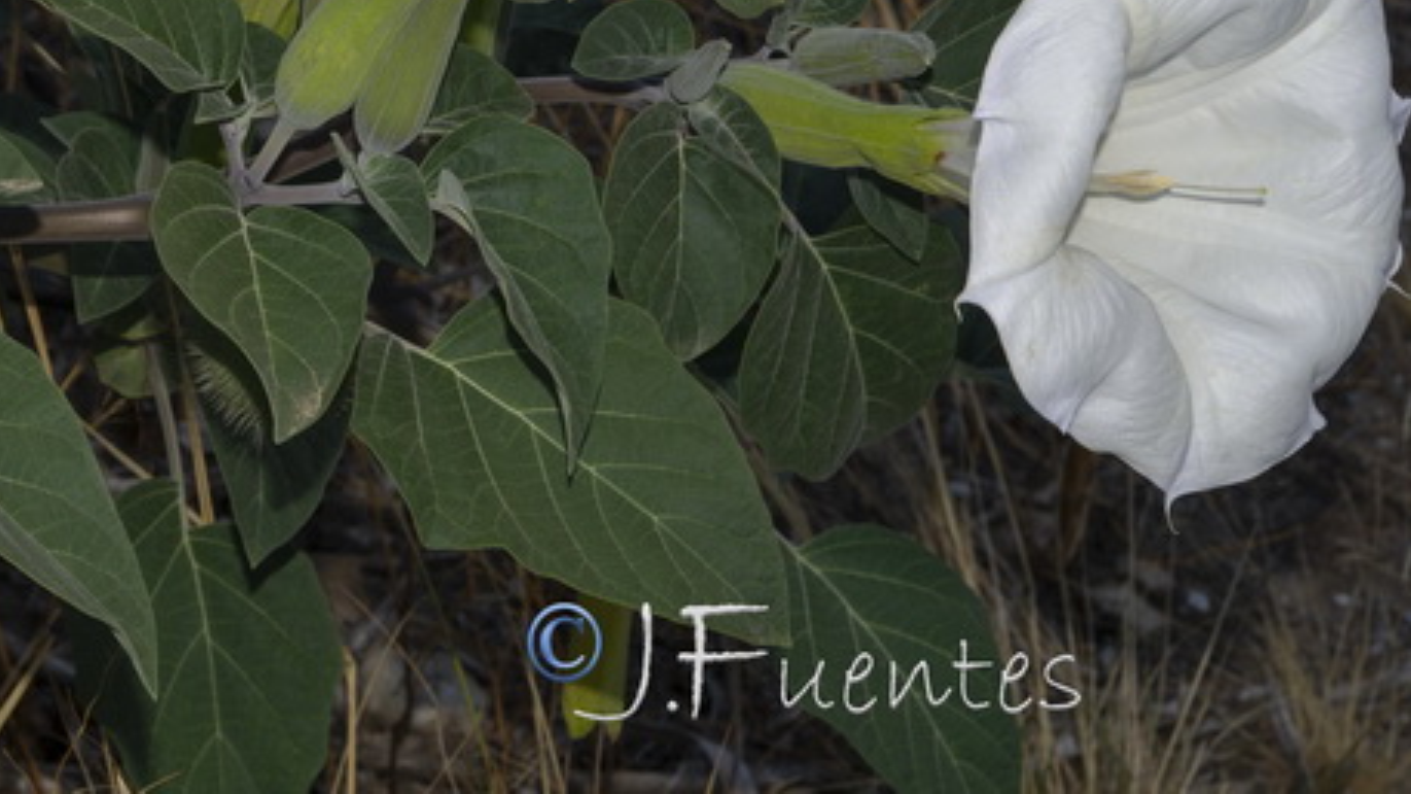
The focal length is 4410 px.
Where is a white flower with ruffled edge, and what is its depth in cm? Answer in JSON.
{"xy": [1193, 183], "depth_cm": 102.1}
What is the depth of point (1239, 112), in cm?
102.3
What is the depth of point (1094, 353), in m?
0.944
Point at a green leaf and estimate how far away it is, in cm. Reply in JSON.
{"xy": [529, 480], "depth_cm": 102.9}
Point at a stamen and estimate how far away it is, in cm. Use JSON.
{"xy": [1168, 186], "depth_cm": 100.1}
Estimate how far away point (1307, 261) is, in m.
1.004
